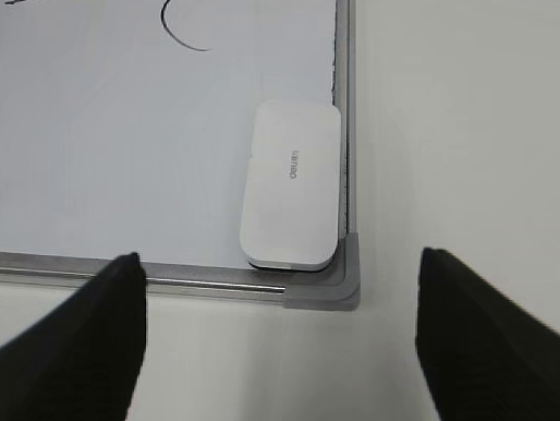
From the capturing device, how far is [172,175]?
0.384 m

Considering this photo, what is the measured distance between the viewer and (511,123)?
0.409m

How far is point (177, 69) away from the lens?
0.441 meters

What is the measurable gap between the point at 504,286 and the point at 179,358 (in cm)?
20.4

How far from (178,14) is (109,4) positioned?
6.6cm

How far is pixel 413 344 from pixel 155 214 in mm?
186

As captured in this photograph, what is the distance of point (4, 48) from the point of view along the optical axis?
0.456m

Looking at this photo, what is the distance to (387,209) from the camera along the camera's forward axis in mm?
370

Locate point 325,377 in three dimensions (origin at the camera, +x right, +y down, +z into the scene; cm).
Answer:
(2.6, 9.5, 31.2)

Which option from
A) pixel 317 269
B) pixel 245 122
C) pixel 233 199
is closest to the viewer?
pixel 317 269

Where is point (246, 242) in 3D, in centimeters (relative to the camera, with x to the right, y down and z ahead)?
(-2.0, 1.9, 31.9)

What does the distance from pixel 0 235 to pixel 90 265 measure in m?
0.070

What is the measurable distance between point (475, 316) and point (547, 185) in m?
0.330

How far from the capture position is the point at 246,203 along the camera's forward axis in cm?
33.2

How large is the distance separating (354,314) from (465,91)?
21.4 centimetres

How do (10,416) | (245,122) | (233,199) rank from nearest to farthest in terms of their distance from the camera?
(10,416), (233,199), (245,122)

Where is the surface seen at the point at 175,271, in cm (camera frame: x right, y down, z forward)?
(-6.5, 3.8, 34.0)

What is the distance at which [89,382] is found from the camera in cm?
9.1

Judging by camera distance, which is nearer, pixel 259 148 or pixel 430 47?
pixel 259 148

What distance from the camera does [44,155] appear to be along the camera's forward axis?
1.293 ft

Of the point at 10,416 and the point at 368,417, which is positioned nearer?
the point at 10,416

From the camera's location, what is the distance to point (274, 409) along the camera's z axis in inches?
11.97

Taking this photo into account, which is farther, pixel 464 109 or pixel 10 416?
pixel 464 109
